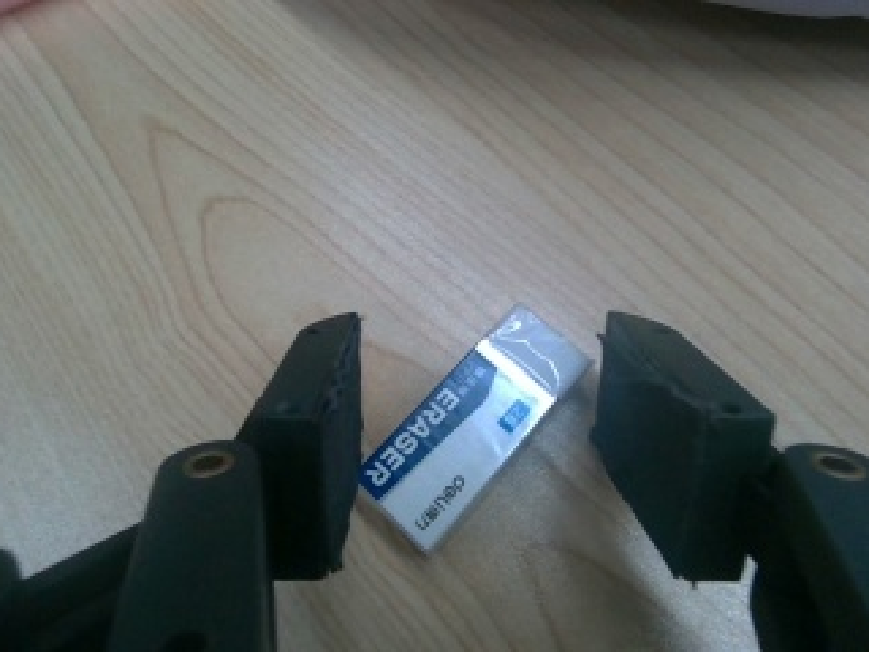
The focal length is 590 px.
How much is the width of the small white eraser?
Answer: 0.017 metres
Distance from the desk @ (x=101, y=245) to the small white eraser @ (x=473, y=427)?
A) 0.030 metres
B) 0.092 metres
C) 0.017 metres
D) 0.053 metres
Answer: B) 0.092 metres
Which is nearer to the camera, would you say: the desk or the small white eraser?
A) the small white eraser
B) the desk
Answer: A) the small white eraser
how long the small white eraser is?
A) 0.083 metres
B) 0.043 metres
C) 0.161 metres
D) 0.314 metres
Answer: B) 0.043 metres
